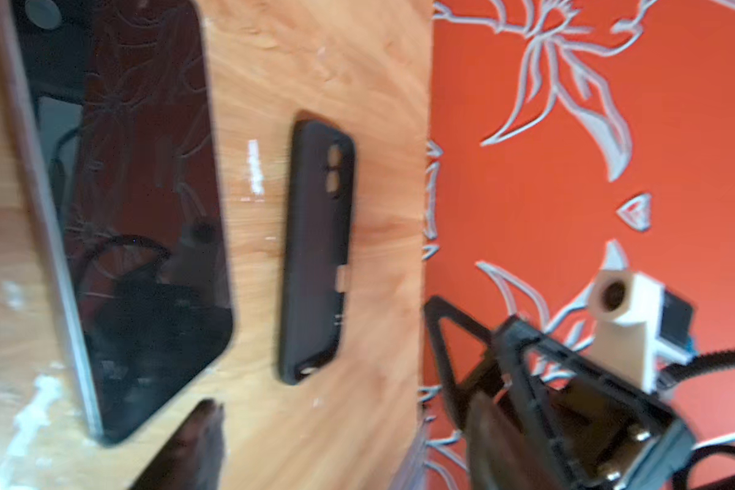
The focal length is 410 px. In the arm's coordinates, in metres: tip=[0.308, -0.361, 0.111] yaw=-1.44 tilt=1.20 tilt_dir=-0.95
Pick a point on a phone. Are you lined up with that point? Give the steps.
Phone: pixel (98, 33)
Spot straight below the gripper: (84, 354)
Gap right in the picture ≈ 0.002 m
Gap up in the picture ≈ 0.095 m
Picture right, in the arm's axes = (cos(yaw), sin(yaw)) = (cos(-1.44), sin(-1.44)) = (0.130, -0.991)
Picture up, in the arm's axes = (-sin(yaw), cos(yaw)) = (0.991, 0.130)
Move = gap right * picture right + gap up * picture up = 0.002 * (0.130, -0.991) + 0.095 * (0.991, 0.130) = (0.094, 0.010) m
Target = tip + move = (0.308, -0.361) + (0.094, 0.010) = (0.402, -0.351) m
Distance to move = sqrt(0.094^2 + 0.010^2) = 0.095 m
Lined up (within 0.02 m)? 0.095 >= 0.02, so no
